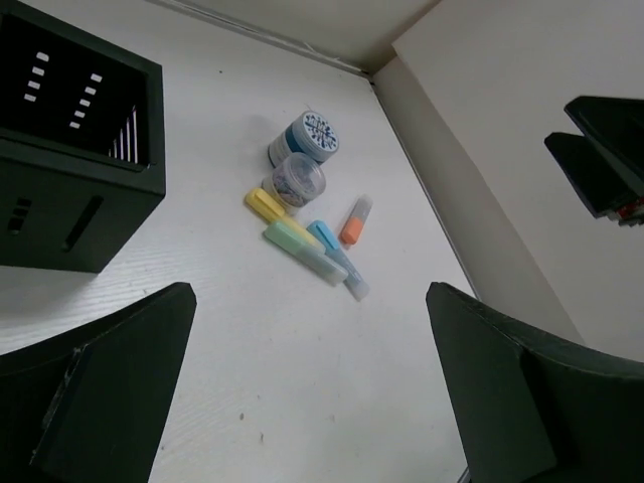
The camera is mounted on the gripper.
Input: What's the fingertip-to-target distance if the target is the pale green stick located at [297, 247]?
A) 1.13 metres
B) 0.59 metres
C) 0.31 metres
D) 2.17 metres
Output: C)
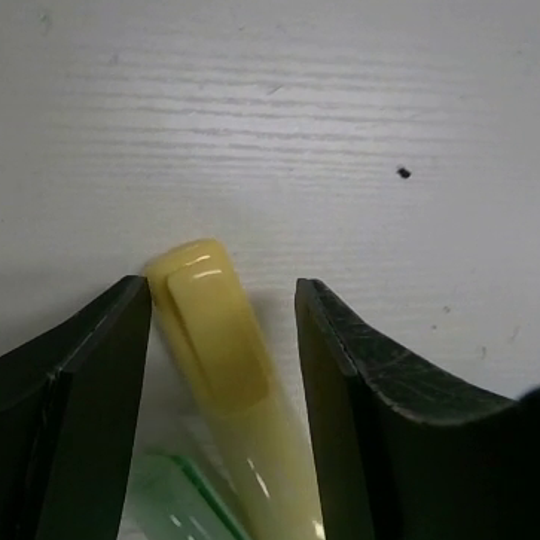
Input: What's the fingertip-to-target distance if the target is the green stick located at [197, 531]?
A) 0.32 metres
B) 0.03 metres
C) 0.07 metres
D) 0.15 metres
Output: C)
